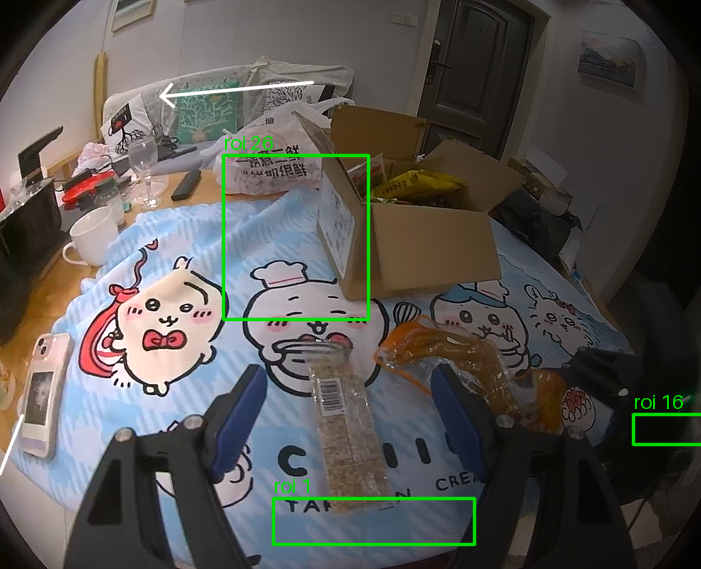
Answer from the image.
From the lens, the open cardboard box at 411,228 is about two hundred ten millimetres away.
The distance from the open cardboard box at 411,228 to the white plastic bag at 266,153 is three hundred four millimetres.
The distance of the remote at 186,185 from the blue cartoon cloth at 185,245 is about two hundred forty-seven millimetres.
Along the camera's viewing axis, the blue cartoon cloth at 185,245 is three hundred six millimetres out.
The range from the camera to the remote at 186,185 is four hundred forty-eight millimetres.
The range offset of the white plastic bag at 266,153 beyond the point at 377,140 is sixty-seven millimetres.
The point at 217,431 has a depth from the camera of sixty-nine millimetres.
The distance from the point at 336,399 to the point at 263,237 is two hundred forty-five millimetres.
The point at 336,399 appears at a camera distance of one hundred eighty-seven millimetres.
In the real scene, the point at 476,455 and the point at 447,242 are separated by one hundred eighty-six millimetres, point to point.
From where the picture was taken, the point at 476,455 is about sixty-five millimetres away.
